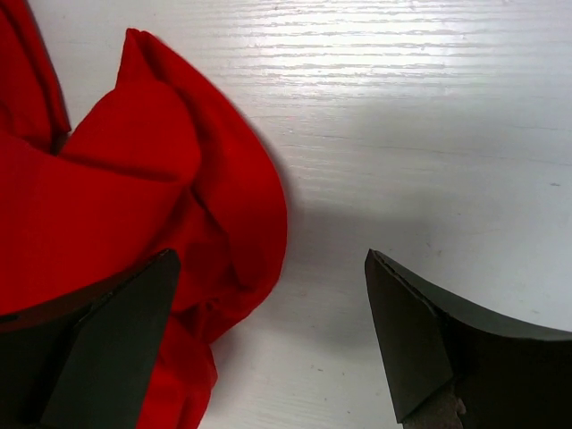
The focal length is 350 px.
camera range to the spot at pixel column 231, row 166: 166 mm
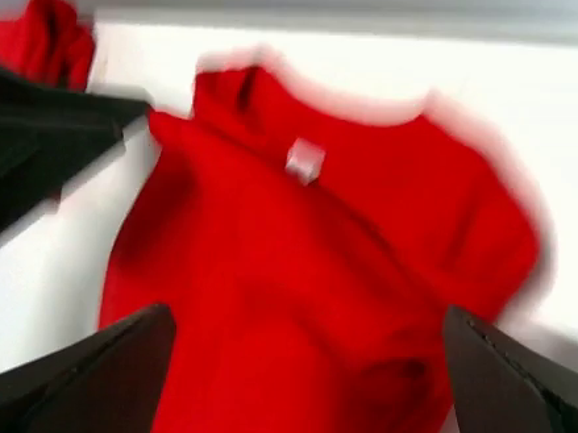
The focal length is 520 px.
camera range to the spot at pixel column 370, row 291: 206 mm
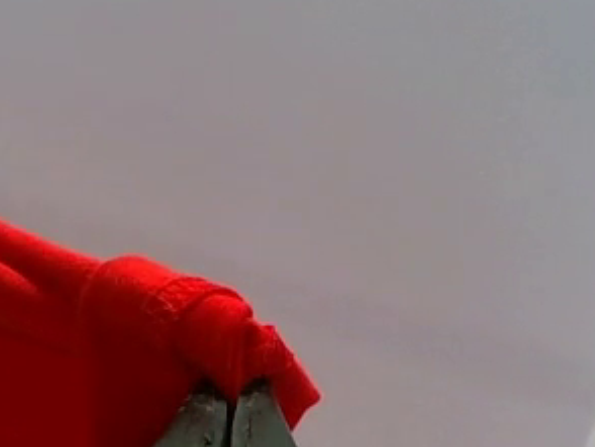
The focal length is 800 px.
camera range to the spot at pixel column 225, row 320: 136 mm
